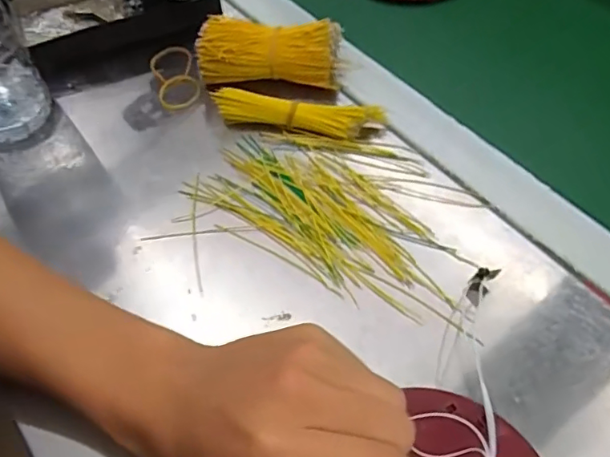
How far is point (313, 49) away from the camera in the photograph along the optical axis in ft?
1.279

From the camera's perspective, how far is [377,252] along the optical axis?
1.071ft

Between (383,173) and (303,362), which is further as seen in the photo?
(383,173)

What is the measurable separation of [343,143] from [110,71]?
0.212 m

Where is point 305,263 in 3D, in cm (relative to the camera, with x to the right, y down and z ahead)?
(0.0, 2.2, 32.5)

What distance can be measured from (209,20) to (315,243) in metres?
0.188

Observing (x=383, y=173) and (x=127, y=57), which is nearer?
(x=383, y=173)

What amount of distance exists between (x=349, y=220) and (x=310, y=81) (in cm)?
12.3

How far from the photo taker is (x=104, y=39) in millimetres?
437

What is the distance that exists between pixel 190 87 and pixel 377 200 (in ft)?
0.564

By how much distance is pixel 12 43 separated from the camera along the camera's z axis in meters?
0.381

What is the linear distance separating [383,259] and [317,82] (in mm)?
150

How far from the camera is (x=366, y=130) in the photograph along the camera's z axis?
1.266 ft

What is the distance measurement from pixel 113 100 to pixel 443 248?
297 millimetres

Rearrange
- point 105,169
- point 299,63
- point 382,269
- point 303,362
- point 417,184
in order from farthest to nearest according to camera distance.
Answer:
point 105,169 > point 299,63 > point 417,184 > point 382,269 > point 303,362

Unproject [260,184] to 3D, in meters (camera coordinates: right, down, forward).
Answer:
(-0.030, -0.028, 0.359)

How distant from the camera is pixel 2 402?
0.896 feet

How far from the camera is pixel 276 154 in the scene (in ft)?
1.228

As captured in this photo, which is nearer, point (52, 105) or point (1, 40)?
point (1, 40)

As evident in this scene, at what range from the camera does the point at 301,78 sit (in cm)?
40.4

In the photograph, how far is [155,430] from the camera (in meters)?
0.221

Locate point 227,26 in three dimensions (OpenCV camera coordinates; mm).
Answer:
(-56, -143, 393)

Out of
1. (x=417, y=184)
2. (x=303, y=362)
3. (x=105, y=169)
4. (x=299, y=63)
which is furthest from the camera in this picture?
(x=105, y=169)
